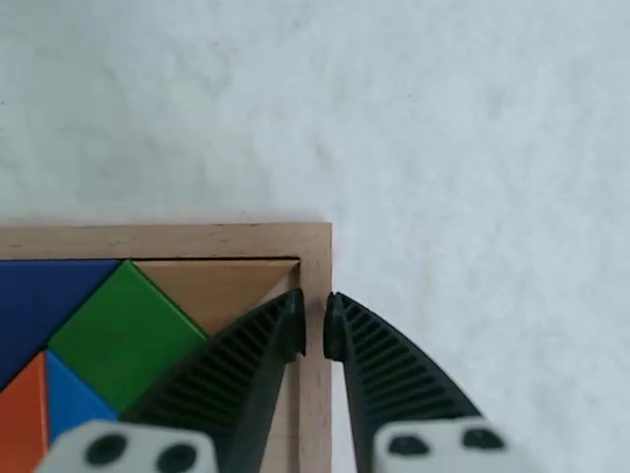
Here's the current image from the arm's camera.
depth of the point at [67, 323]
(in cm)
13.4
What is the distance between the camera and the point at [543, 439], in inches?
5.9
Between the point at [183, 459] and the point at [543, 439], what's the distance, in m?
0.127
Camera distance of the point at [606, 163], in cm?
14.3
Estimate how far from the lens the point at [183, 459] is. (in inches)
2.9
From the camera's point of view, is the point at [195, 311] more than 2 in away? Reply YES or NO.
YES
